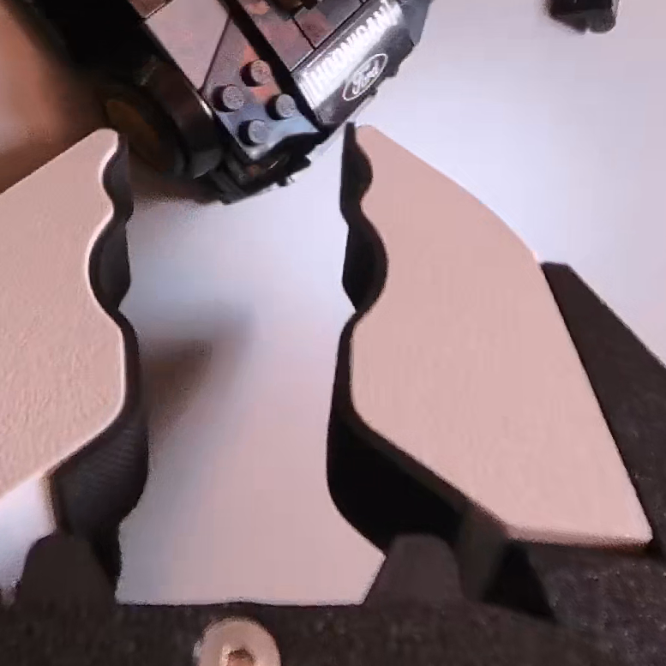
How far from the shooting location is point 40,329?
8.1 centimetres

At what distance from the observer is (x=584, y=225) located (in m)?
0.226

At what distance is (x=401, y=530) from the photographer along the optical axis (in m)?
0.078

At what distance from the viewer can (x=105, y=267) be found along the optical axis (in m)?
0.095

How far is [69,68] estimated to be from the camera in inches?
5.09

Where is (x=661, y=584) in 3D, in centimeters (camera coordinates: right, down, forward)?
(2.6, 1.9, 6.8)

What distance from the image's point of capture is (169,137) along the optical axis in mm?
125

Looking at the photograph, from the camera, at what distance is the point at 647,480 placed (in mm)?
75

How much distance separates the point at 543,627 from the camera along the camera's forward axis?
0.061 metres

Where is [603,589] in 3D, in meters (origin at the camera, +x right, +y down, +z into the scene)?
(0.021, 0.020, 0.067)

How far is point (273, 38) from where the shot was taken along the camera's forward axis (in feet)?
0.395
